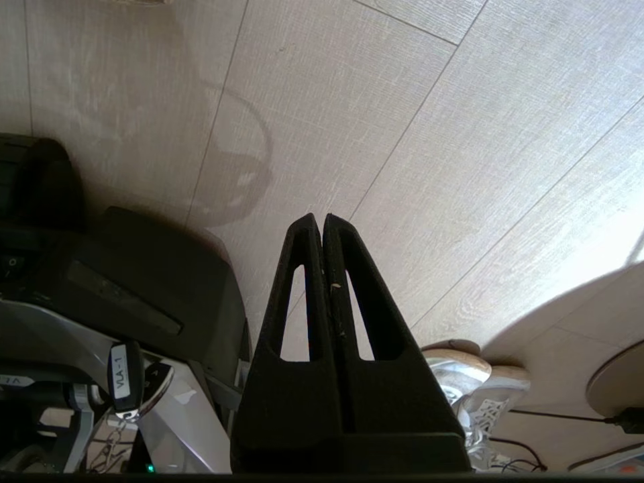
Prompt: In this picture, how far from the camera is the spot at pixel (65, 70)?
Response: 43.3 cm

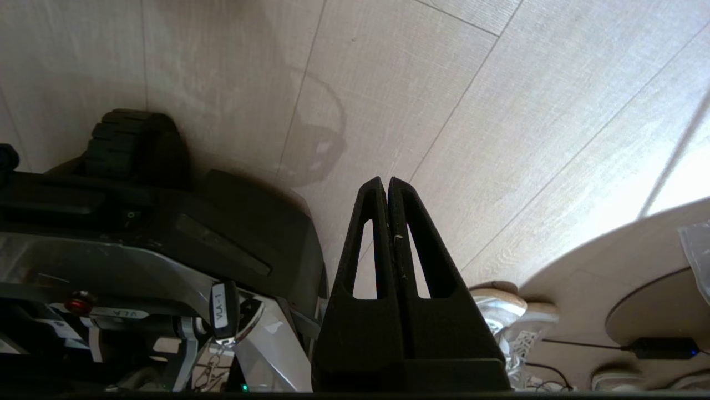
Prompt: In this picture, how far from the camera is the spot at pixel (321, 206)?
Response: 62.0 cm

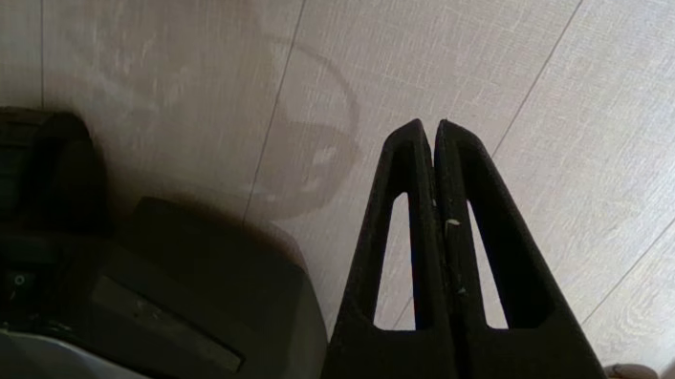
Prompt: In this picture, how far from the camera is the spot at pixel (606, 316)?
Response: 68.0 cm

